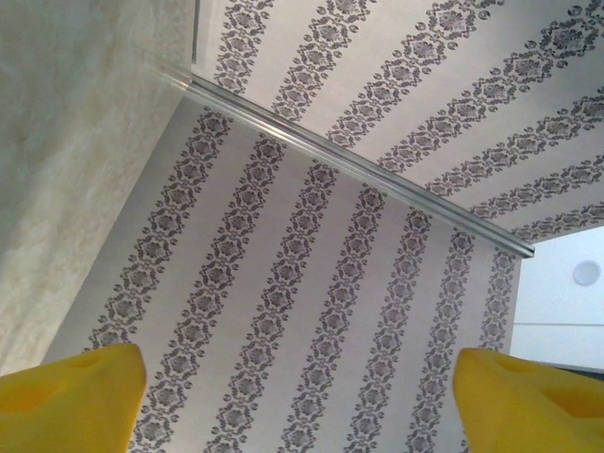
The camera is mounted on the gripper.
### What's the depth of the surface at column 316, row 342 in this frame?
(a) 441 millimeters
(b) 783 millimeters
(b)

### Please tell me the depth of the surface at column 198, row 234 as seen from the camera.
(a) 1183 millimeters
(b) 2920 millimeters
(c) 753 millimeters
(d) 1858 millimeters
(c)

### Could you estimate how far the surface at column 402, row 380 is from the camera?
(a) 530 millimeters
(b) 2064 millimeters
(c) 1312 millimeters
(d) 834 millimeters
(d)

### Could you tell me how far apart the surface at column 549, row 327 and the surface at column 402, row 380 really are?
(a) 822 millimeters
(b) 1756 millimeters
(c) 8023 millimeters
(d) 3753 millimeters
(b)

